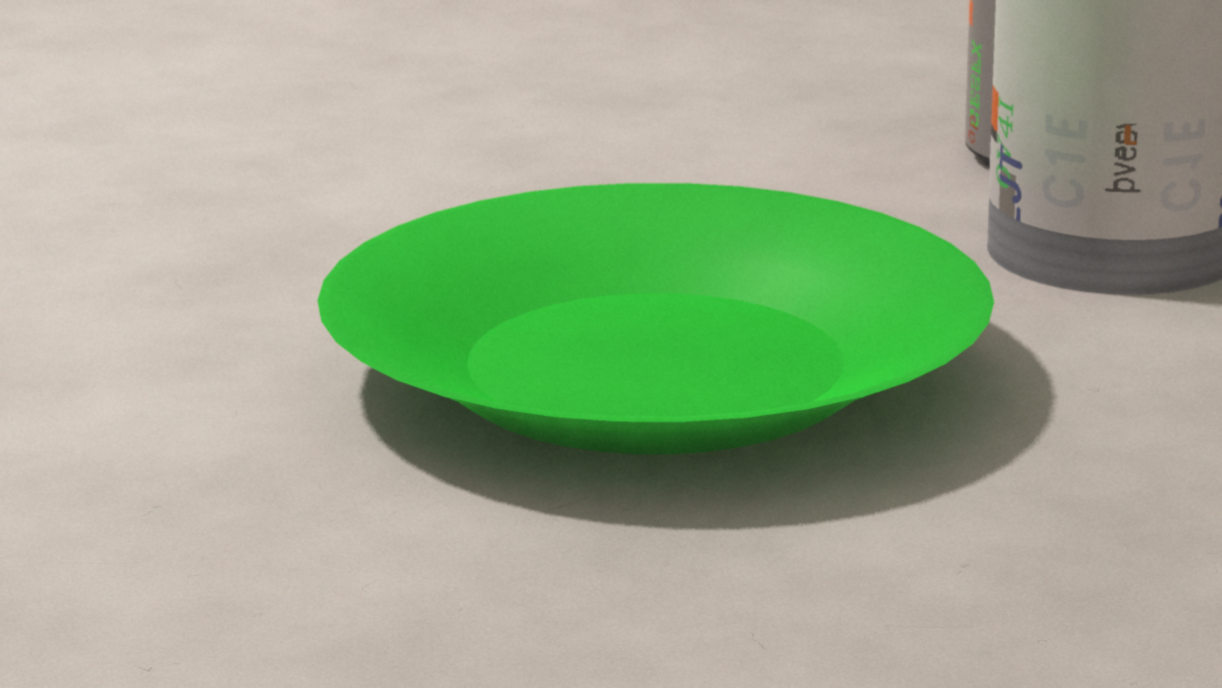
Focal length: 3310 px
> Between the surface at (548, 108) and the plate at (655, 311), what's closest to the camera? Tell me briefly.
The plate at (655, 311) is in front.
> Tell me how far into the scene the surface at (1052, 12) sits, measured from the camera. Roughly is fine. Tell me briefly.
I'd say 0.83 m.
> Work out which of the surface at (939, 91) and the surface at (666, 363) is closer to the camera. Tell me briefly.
It's the surface at (666, 363).
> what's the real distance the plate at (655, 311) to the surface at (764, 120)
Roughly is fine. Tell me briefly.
Somewhere around 0.17 m.
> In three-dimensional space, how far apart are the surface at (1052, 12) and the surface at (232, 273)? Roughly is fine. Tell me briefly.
Best guess: 0.22 m.
